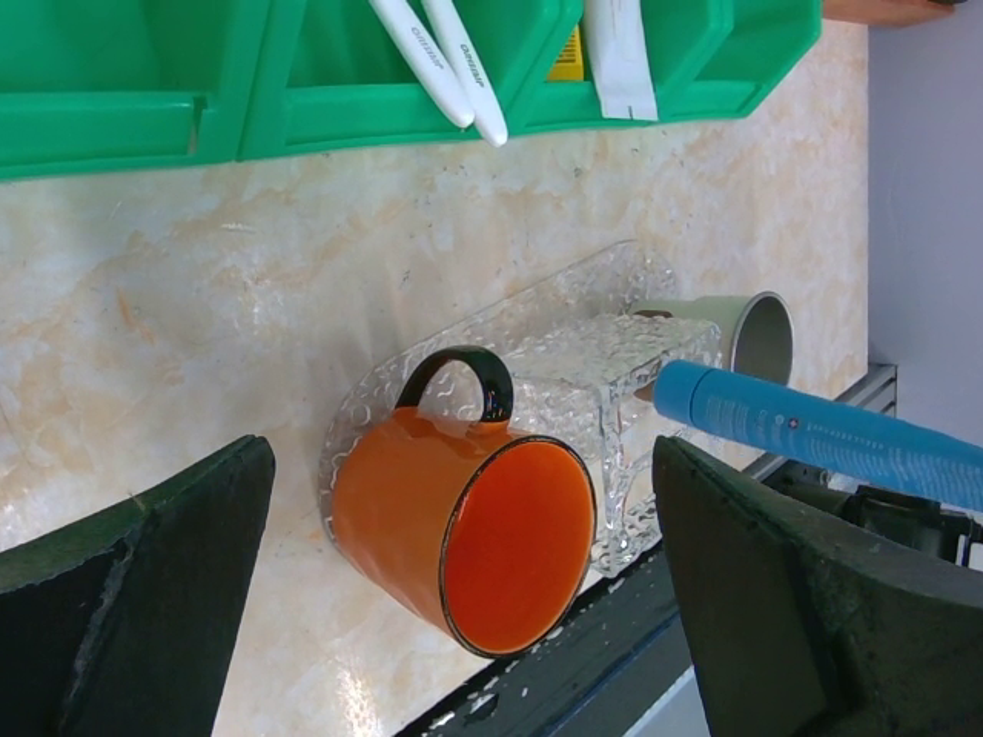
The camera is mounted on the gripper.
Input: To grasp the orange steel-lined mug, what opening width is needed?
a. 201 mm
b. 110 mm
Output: b
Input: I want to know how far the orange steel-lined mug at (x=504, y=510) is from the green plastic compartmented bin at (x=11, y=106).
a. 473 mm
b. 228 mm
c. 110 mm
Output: b
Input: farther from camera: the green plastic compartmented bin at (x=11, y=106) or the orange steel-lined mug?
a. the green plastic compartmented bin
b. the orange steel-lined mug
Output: b
